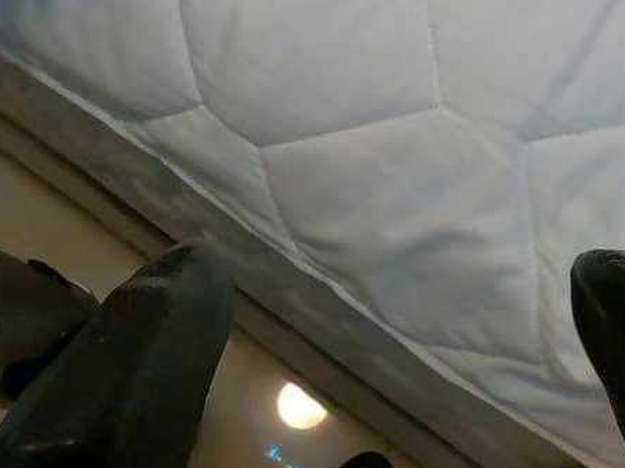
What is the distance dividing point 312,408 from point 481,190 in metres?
0.570

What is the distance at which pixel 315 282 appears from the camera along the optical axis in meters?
0.292

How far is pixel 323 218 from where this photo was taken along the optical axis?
25.4 centimetres

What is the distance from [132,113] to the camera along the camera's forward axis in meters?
0.302

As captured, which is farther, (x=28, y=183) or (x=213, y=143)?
(x=28, y=183)

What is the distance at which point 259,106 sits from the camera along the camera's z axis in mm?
253

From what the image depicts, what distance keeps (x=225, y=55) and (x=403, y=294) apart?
0.132 meters

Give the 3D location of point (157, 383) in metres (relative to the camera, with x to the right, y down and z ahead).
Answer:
(-0.018, 0.017, 0.068)

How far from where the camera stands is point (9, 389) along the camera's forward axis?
0.406 meters

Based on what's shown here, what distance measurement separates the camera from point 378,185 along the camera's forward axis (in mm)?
234

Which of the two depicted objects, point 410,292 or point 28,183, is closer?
point 410,292

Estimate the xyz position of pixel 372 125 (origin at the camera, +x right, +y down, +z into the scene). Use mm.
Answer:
(24, -45, 231)

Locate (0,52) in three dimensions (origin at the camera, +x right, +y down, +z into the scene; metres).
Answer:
(-0.186, -0.109, 0.352)

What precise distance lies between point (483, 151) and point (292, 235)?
0.100 meters

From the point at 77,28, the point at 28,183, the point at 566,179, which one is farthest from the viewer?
the point at 28,183

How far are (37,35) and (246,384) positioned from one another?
53.3 centimetres

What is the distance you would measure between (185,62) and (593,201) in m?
0.188

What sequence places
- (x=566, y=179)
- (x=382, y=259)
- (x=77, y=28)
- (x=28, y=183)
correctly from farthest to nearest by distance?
(x=28, y=183) > (x=77, y=28) > (x=382, y=259) > (x=566, y=179)

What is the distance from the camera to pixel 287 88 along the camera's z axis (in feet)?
0.801

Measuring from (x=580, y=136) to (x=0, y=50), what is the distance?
12.91 inches

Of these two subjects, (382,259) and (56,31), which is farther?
(56,31)

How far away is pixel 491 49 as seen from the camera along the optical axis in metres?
0.217

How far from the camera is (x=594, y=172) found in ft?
0.668
